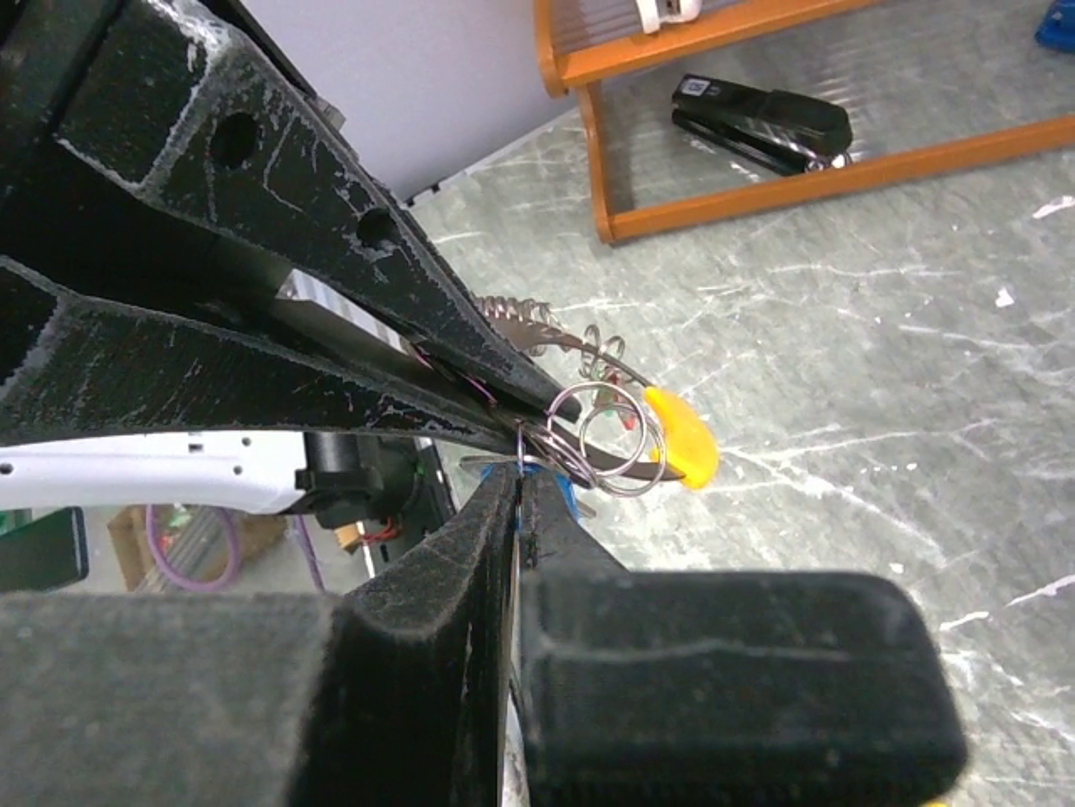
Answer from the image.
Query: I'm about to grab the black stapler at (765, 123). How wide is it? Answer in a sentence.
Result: That'd be about 5.4 cm.
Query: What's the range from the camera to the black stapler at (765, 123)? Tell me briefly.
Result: Roughly 49.6 cm.
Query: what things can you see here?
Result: gripper fingers, metal rings, a yellow-orange tipped piece, a black stapler, an orange-brown rack, a purple loop
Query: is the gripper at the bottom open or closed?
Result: looks closed
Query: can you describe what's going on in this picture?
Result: black gripper fingers are close in the foreground, with thin metal rings and a curved piece with a yellow-orange end at their tips. behind them is a grey marbled surface with an orange-brown rack and a black stapler. off to the left there's some white and black equipment and a purple loop.
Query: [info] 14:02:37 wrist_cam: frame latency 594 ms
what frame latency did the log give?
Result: 594 ms
